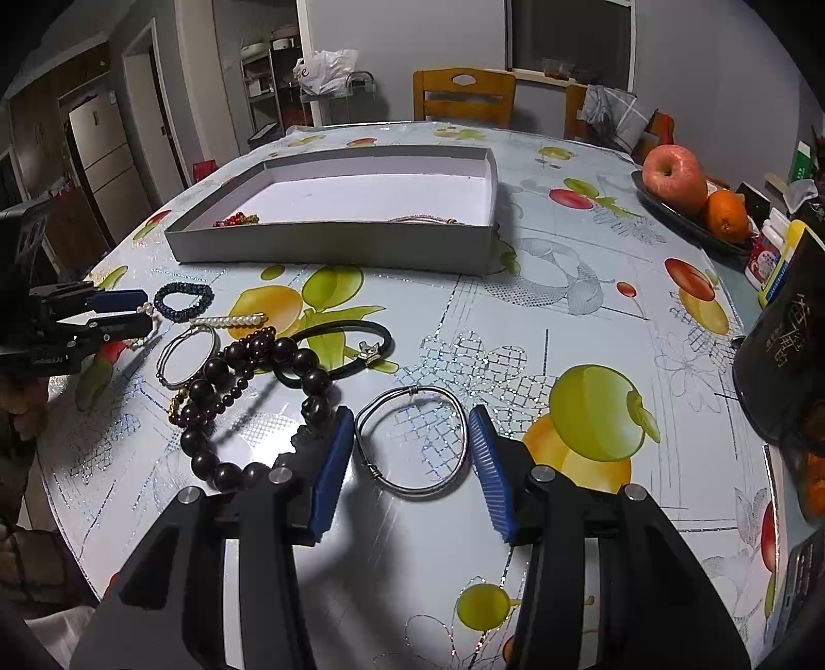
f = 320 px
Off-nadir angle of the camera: 42°
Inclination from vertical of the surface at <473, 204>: 89°
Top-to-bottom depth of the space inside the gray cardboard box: 1.4 inches
